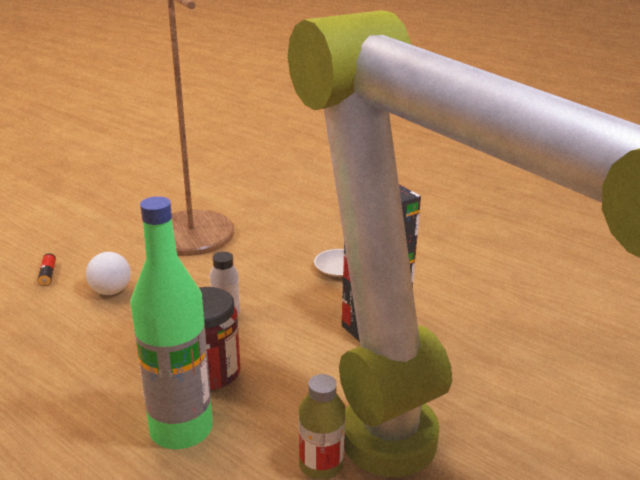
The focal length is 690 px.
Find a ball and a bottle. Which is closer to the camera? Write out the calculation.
Ball: pixel (108, 273), depth: about 104.7 cm
Bottle: pixel (321, 429), depth: about 73.4 cm
Depths: 73.4 < 104.7
Closer to the camera: bottle
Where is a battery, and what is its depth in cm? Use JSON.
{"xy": [46, 269], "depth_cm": 111.1}
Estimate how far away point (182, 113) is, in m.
1.144
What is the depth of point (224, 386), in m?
0.902
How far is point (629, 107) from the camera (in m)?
1.931
